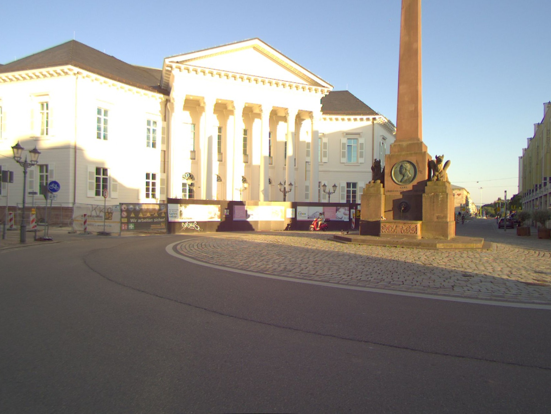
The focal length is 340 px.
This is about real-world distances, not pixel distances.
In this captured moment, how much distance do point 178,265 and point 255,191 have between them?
3045cm

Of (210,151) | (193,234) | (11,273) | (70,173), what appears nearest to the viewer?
(11,273)

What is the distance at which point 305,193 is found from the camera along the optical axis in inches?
1653

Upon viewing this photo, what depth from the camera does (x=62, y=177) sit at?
93.0 ft

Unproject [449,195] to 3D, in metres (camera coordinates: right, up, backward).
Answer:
(7.97, 0.52, -15.88)

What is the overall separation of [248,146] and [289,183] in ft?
26.5

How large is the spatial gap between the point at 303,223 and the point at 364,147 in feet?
52.5

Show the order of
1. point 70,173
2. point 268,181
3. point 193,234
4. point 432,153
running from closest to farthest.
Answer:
point 432,153 → point 193,234 → point 70,173 → point 268,181

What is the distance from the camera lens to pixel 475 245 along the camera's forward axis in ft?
42.7

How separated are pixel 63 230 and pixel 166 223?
6890 millimetres

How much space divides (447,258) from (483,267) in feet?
4.45

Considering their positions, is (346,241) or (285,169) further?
(285,169)

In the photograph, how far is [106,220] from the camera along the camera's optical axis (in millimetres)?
21722

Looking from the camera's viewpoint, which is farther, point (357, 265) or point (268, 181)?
point (268, 181)

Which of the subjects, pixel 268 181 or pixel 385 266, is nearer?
pixel 385 266

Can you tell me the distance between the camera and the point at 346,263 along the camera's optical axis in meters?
8.82

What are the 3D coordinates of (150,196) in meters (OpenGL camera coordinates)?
(-13.02, 1.02, -34.82)

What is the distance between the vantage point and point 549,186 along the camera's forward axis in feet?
126

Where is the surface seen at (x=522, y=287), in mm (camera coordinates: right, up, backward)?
(4678, -1470, -6617)

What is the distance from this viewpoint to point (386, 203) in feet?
51.6

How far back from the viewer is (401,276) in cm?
735

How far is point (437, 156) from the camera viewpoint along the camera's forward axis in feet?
49.2

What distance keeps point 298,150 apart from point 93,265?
34.3 m
